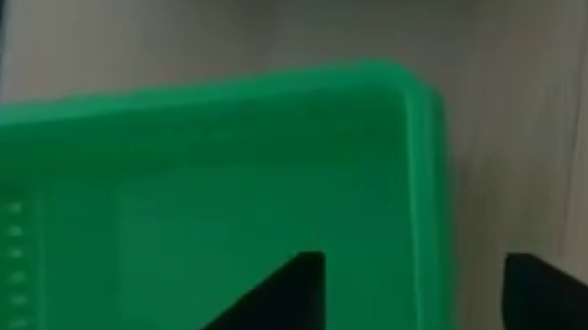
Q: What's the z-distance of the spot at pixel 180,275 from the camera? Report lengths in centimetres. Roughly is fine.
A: 21
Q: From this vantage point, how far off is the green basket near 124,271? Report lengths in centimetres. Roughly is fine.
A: 21
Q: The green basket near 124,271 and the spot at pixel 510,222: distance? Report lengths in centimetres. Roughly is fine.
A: 11
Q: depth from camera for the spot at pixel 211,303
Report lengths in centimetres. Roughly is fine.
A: 20
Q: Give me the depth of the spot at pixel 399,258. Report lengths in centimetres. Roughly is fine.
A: 19
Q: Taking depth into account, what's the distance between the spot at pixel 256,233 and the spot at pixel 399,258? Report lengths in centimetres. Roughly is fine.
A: 4
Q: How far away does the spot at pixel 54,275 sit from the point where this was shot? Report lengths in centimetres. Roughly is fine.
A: 22
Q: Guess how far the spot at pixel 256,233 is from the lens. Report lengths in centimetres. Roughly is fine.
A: 20
